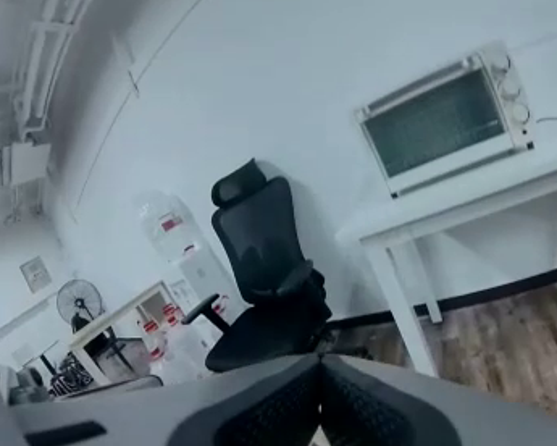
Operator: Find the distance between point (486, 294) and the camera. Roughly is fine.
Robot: 88 cm.
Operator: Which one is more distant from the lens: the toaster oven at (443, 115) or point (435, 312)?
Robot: Point (435, 312).
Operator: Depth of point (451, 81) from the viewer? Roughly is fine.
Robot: 43 cm.
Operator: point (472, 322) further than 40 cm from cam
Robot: Yes.
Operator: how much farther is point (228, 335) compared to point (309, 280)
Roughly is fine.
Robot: 18 cm.
